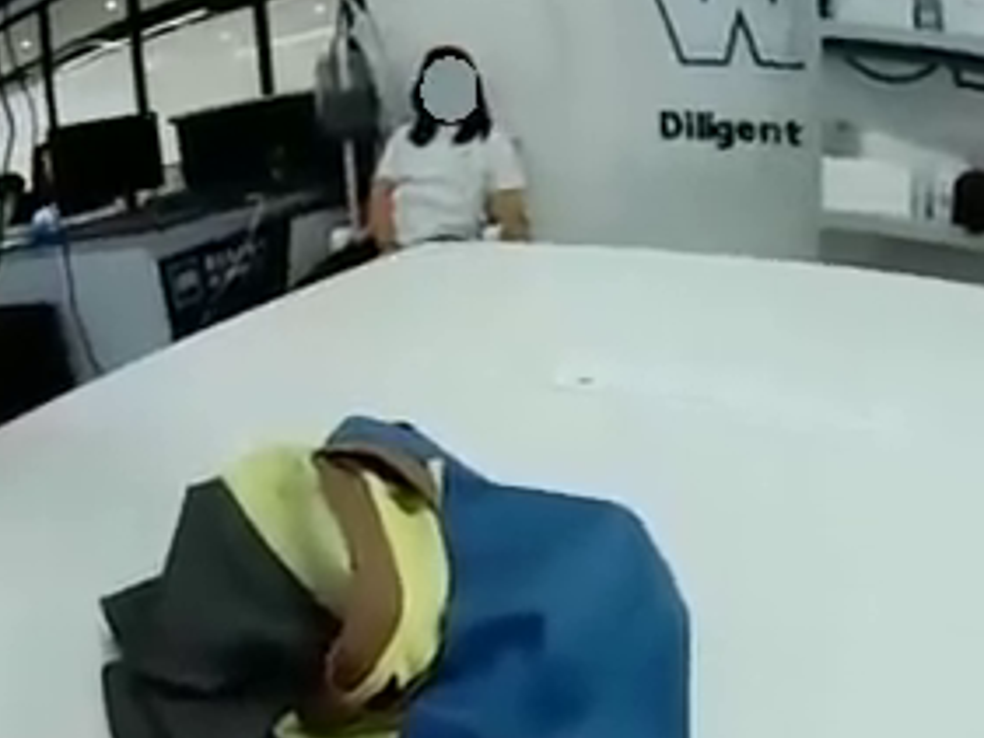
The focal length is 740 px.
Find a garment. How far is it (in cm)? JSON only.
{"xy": [439, 183], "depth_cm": 223.7}
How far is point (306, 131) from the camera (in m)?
2.69
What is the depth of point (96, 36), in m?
3.87
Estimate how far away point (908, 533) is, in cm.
34.8
